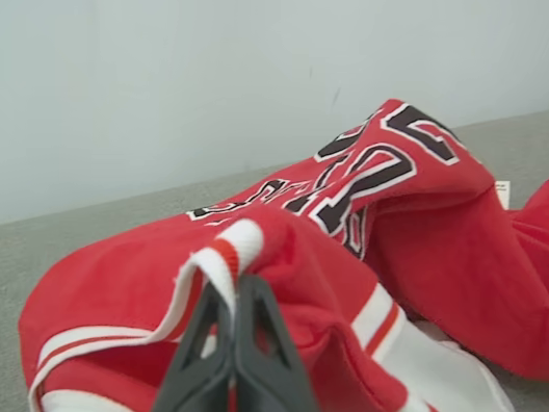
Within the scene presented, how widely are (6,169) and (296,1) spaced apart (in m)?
0.354

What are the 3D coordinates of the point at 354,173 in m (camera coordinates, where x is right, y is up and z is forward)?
(0.030, 0.012, 0.197)

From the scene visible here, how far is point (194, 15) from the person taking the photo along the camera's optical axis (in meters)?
0.524

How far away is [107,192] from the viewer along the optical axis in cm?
56.2

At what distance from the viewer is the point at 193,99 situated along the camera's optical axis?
0.559m

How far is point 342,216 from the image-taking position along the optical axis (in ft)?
0.606

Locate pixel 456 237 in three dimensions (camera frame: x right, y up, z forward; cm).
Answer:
(7.7, -1.4, 22.5)

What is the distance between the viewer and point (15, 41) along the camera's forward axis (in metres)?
0.467

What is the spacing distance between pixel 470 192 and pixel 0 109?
1.480ft

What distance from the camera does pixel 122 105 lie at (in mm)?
531

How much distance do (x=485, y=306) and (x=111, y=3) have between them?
0.433 meters

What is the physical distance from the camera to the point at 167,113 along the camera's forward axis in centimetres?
55.4

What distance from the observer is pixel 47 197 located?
0.538m

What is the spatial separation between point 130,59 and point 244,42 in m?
0.123

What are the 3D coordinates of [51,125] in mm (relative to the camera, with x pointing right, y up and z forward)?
(-230, 84, 511)

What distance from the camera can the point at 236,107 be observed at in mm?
582

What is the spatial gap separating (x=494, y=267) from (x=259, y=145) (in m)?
0.419

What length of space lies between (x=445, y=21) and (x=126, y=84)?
0.385 m
